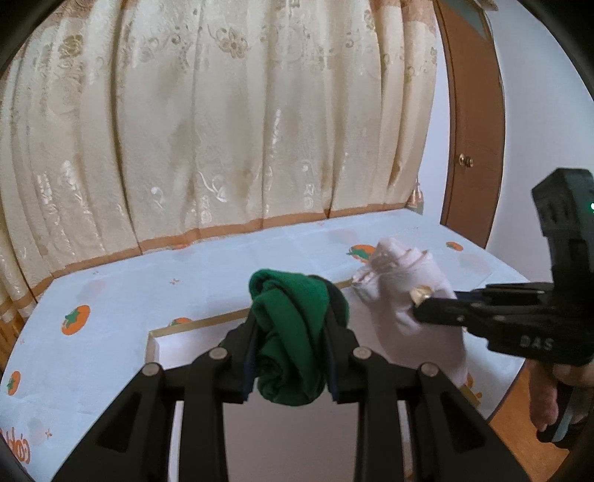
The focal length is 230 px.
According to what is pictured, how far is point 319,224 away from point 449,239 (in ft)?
1.209

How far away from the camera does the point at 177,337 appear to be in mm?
260

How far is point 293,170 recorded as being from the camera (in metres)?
0.524

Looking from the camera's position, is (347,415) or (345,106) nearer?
(347,415)

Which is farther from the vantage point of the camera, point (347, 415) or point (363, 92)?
point (363, 92)

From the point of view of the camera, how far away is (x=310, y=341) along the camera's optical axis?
3.57 inches

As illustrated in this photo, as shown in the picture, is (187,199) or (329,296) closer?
(329,296)

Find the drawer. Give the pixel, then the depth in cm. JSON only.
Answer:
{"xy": [156, 343], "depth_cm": 24.6}

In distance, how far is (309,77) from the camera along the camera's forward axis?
40.6 centimetres

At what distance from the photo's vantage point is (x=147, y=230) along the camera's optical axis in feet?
1.518

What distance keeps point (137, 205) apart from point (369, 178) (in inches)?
23.85

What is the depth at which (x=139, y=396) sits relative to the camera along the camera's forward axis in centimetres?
5.1

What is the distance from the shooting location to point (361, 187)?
1.990 ft

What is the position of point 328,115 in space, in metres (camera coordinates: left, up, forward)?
(-0.093, 0.338, 0.479)

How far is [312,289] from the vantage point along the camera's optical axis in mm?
105

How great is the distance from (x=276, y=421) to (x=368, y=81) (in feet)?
2.268

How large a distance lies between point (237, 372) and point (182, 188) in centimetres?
48.0

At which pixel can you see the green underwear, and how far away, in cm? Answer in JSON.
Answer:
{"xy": [293, 334], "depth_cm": 8.7}

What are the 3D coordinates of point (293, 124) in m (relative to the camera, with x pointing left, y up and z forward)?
(-0.006, 0.295, 0.458)
